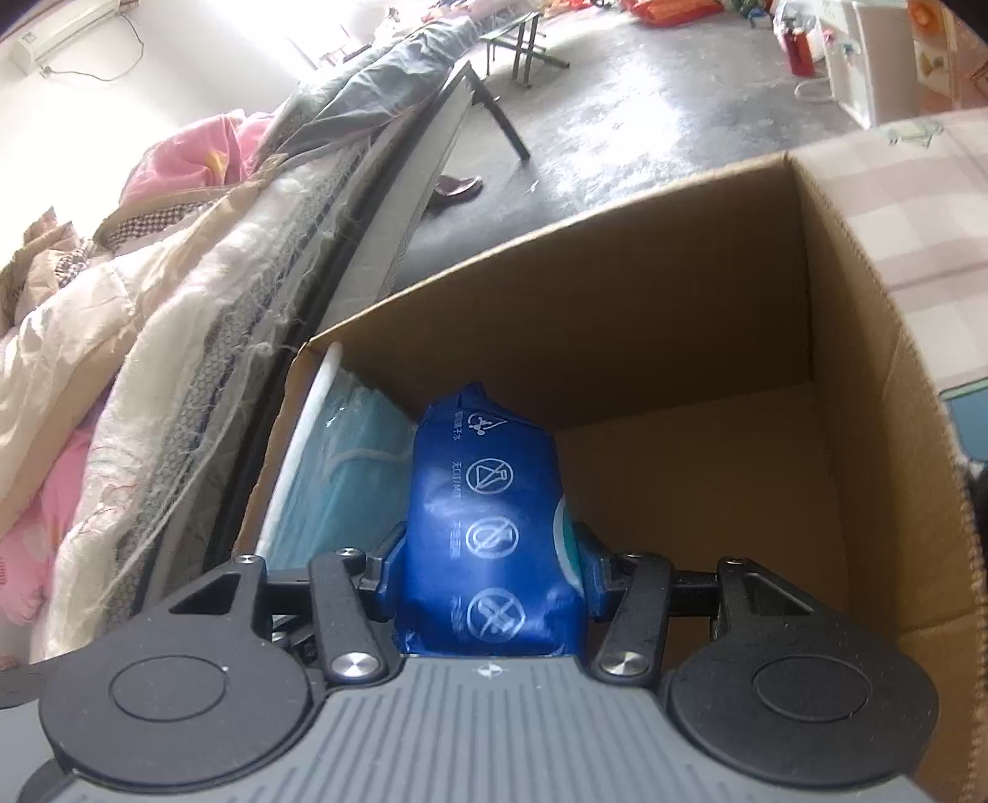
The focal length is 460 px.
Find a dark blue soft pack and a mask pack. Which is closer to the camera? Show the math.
Dark blue soft pack: pixel (488, 532), depth: about 11.6 cm
Mask pack: pixel (346, 464), depth: about 18.1 cm
Comparison: 11.6 < 18.1
Answer: dark blue soft pack
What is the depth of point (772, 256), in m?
0.120
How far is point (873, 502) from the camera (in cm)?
9.4
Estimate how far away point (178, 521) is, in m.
0.342
